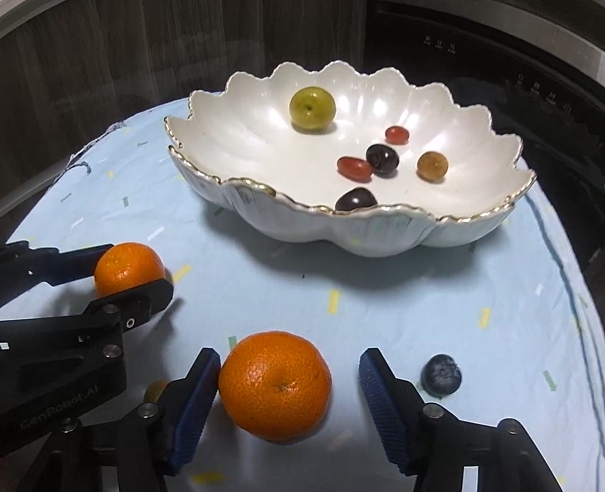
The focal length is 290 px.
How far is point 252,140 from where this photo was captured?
0.888 ft

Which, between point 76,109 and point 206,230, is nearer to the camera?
point 206,230

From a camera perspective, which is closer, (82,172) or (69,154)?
(82,172)

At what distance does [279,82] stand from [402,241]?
25.4 centimetres

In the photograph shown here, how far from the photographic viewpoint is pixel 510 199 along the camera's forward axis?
140mm

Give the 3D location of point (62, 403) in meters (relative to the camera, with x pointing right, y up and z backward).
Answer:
(-0.074, -0.047, -0.057)

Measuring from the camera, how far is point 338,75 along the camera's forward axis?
302 mm

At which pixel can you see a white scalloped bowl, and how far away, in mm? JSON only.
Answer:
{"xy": [310, 228], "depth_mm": 138}

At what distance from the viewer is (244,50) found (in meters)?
0.475

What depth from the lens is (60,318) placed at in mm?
82

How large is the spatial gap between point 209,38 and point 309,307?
53.0cm

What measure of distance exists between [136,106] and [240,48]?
228 millimetres

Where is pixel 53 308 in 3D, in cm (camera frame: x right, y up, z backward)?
(-18.0, -4.0, -14.9)

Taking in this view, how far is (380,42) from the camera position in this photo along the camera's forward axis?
1.608 ft

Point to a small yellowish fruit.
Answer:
(154, 391)

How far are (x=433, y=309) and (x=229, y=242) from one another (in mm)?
137

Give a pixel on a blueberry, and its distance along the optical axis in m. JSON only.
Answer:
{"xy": [442, 374], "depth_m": 0.120}

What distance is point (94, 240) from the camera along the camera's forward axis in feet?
0.635

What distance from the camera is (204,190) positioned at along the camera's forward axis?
0.164 meters

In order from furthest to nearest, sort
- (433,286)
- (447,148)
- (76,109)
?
(76,109) → (447,148) → (433,286)
